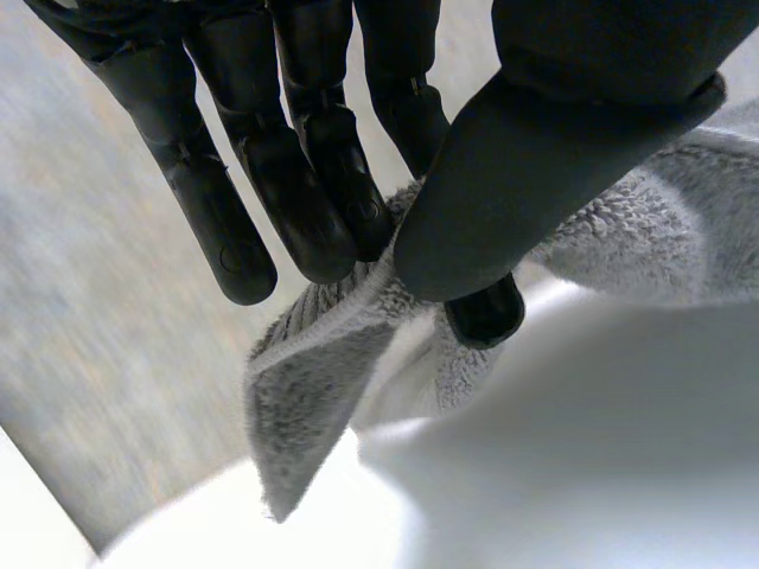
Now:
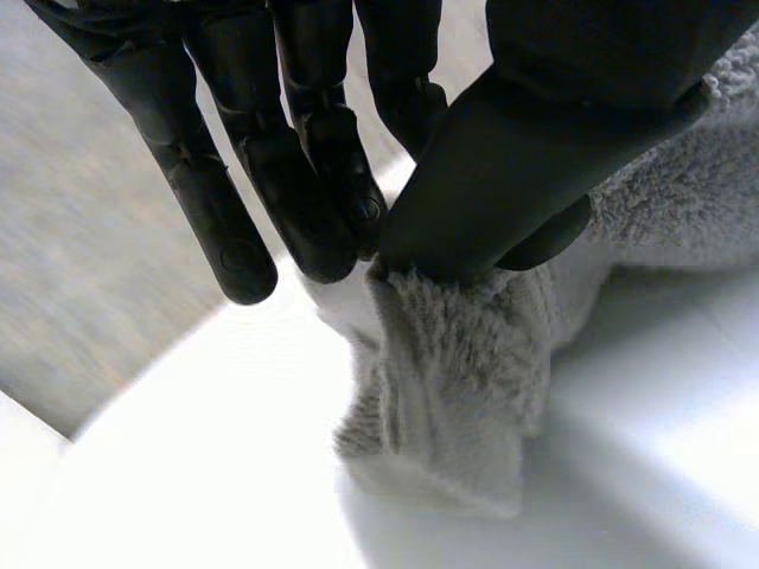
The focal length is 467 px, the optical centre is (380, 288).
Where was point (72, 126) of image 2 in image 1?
[183, 252]
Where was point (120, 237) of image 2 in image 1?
[198, 359]
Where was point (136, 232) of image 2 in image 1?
[215, 356]
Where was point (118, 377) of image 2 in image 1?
[161, 495]
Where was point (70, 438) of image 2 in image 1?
[100, 553]
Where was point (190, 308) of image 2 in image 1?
[247, 438]
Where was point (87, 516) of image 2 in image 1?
out of view
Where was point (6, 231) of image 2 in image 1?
[100, 339]
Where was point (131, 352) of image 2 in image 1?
[179, 472]
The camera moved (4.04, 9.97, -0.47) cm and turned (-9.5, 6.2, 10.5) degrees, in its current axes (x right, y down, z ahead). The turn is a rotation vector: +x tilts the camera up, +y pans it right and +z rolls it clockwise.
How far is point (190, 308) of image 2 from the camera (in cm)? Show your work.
Same point in image 1: (247, 438)
Lens distortion: small
Corrected for the turn = (247, 438) rotated by (9.5, -6.2, -10.5) degrees = (220, 386)
Disparity in y = 386 - 308 = 78 px
Pixels from centre = 386 - 288 = 98 px
Depth = (focal length * move down - pixels from centre * move ahead) / disparity = (467 * 9.97 - 98 * (-0.47)) / 78 = (4655.99 - (-46.06)) / 78 = 4702.05 / 78 = 60.3 cm
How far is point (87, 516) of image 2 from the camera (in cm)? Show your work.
Same point in image 1: out of view, so can't triangulate
Depth ~ 35.5 cm
